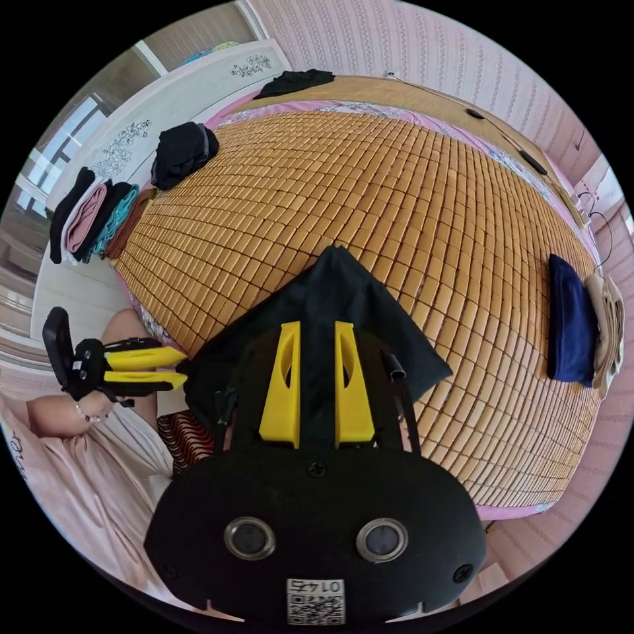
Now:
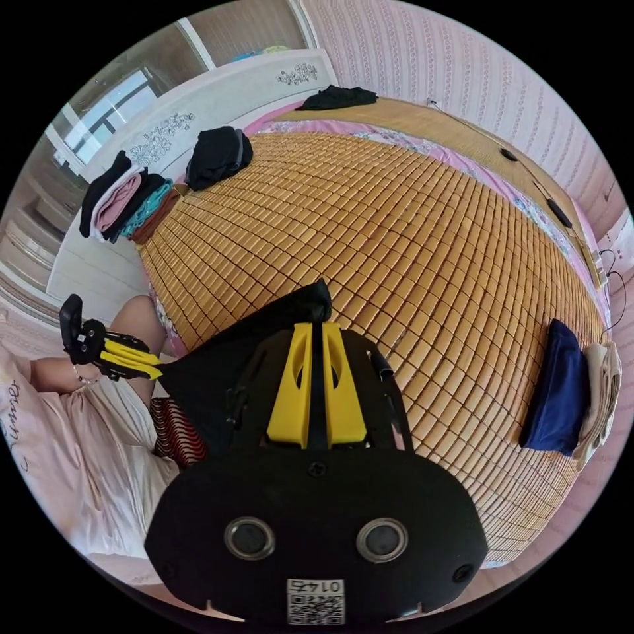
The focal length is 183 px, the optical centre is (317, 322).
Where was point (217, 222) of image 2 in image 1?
[194, 212]
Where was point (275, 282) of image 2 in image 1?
[273, 254]
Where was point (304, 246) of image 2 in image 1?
[296, 214]
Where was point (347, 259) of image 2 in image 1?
[346, 218]
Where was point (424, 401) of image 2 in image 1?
[459, 346]
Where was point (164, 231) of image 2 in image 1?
[137, 238]
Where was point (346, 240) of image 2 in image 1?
[340, 201]
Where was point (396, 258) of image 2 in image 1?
[395, 210]
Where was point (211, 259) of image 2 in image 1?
[194, 249]
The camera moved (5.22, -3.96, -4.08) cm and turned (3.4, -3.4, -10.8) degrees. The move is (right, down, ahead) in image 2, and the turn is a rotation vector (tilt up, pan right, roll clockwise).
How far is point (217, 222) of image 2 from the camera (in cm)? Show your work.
In image 1: (194, 212)
Lens distortion: too large to triangulate
Depth ≈ 52.4 cm
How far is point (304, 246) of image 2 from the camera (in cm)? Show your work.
In image 1: (296, 214)
Lens distortion: too large to triangulate
Depth ≈ 43.1 cm
